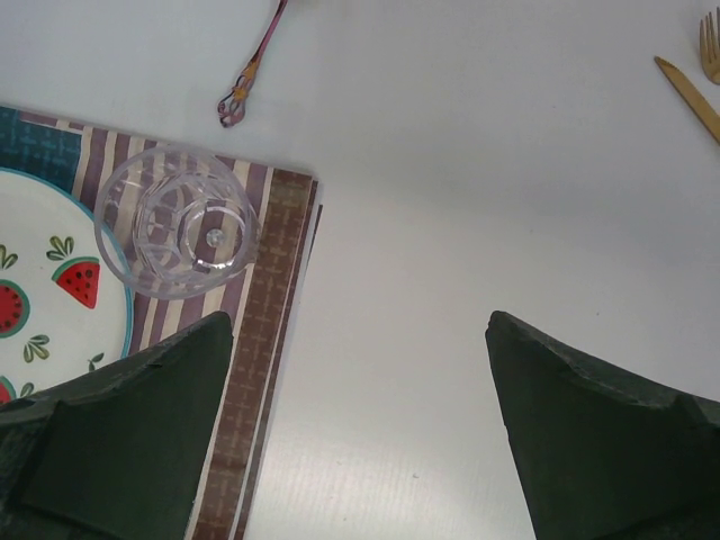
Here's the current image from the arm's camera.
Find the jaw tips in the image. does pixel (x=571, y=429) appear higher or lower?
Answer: lower
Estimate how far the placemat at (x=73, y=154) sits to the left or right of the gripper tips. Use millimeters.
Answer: 210 millimeters to the left
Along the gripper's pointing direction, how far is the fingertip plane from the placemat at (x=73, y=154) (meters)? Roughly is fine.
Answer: roughly 0.19 meters
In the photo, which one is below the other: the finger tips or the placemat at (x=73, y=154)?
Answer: the finger tips
